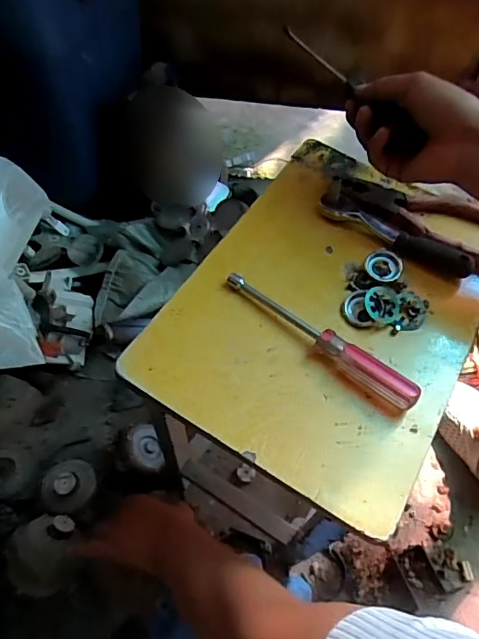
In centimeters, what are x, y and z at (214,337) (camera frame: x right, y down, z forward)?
(-2.0, 1.5, 39.1)

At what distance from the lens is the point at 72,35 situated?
70.7 centimetres

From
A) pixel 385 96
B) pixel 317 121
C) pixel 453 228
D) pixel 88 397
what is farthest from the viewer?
pixel 317 121

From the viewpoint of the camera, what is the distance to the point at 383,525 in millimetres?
318

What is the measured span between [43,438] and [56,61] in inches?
23.03

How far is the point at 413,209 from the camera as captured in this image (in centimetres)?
46.6

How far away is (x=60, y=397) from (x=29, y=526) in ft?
0.770

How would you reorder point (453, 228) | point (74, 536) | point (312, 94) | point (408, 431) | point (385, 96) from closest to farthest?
point (408, 431)
point (385, 96)
point (453, 228)
point (74, 536)
point (312, 94)

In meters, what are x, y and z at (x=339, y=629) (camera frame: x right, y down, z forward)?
(0.052, 0.159, 0.245)

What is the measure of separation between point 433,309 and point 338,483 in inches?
7.08

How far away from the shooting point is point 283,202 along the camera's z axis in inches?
18.32

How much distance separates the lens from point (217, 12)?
0.899m

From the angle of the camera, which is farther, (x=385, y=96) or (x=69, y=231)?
(x=69, y=231)

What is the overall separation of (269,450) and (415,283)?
0.673ft

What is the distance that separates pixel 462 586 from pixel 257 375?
1.754ft

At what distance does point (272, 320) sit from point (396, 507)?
16.7cm

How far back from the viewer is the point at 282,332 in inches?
15.56

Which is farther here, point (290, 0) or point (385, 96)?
point (290, 0)

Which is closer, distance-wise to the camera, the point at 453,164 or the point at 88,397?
the point at 453,164

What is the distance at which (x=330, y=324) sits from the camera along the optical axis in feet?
1.310

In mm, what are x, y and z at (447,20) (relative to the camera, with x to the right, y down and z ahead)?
(363, -520, 828)

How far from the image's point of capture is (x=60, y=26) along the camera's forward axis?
693 mm

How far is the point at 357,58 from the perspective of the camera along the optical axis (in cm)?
94.7
